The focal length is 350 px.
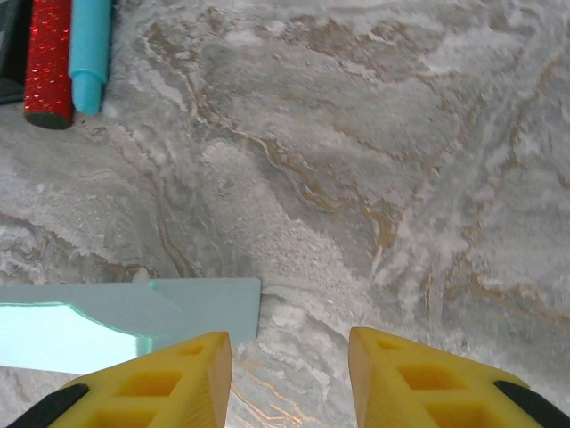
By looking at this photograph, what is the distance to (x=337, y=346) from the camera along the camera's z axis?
217 millimetres

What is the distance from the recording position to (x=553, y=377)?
17.3 cm

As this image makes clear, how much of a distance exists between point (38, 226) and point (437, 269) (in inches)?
14.81

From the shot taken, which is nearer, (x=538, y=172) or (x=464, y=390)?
(x=464, y=390)

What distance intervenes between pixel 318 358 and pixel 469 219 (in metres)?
0.125

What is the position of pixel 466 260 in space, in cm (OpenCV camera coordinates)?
(10.3, 2.7, 19.8)

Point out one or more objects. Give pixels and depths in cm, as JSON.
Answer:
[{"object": "red glittery stick", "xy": [46, 58], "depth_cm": 34.4}]

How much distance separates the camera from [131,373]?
0.070 meters

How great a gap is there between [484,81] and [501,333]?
0.148 m

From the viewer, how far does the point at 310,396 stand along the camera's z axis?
218 millimetres

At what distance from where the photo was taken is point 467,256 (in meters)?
0.198

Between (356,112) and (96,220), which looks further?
(96,220)

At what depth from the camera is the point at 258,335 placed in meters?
0.239

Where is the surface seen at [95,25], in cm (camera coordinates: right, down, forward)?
(-18.8, -18.6, 34.0)

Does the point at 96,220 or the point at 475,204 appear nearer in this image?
the point at 475,204

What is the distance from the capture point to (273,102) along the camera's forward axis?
269mm

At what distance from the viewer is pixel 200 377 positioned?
0.220 ft

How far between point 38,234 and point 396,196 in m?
0.350
